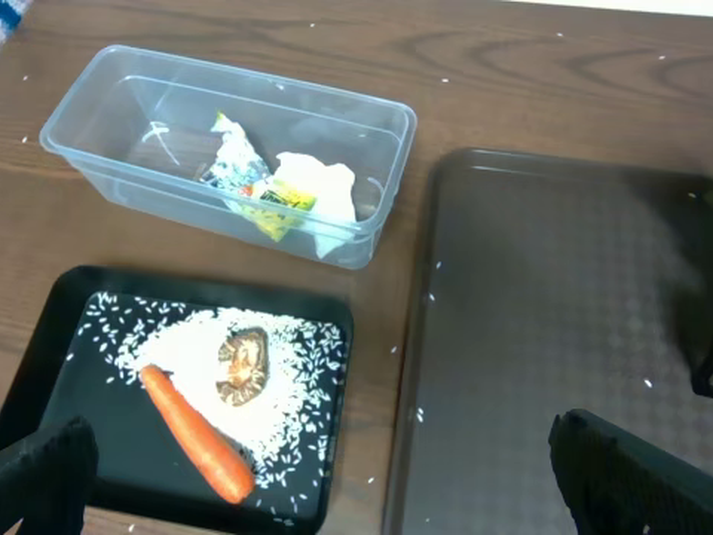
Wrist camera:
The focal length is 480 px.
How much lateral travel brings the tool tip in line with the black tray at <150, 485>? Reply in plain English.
Measured left/right from the fingertips, the black tray at <150, 485> sits 13.8 centimetres left.
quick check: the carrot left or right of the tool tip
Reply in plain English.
The lateral correction needed for the carrot is to the left.
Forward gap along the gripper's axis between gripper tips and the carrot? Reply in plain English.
Looking down the gripper's axis, the fingertips are behind the carrot by 19.3 centimetres.
